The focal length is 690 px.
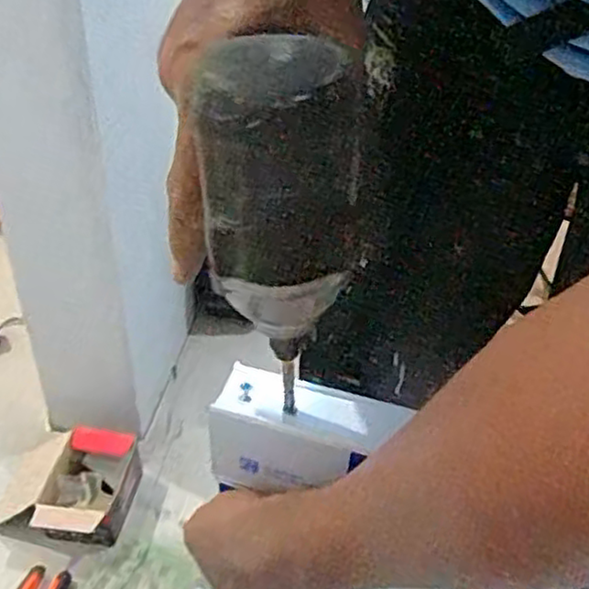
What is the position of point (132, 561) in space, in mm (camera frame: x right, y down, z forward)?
(-202, 337, 918)

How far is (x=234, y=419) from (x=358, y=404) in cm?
6.7

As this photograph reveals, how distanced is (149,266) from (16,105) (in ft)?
0.958

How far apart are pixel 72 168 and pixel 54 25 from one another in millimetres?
160

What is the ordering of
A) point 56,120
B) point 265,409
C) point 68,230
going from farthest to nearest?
1. point 68,230
2. point 56,120
3. point 265,409

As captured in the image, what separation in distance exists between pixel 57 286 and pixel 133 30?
1.124 feet

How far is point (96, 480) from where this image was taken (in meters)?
0.945

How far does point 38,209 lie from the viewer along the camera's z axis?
85.0 centimetres

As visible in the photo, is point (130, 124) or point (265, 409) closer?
point (265, 409)

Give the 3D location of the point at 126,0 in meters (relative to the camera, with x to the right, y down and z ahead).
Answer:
(-0.181, -0.322, 0.757)

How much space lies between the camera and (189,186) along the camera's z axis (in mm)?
298

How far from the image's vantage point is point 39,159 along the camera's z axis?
79.9 cm

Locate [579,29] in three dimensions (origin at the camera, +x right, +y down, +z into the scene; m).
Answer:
(0.161, -0.150, 0.370)

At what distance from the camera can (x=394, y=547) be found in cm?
24.0

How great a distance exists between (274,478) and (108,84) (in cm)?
52.9

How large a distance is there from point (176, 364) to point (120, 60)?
1.822 feet

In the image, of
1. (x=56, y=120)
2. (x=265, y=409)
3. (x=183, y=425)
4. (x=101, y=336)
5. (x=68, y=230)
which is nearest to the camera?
(x=265, y=409)

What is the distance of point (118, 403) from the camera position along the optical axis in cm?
102.1

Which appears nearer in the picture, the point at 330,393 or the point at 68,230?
the point at 330,393

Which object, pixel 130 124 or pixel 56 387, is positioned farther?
pixel 56 387

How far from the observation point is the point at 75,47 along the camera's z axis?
707 millimetres

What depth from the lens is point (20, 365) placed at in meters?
1.180

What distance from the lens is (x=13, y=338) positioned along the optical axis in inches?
48.09
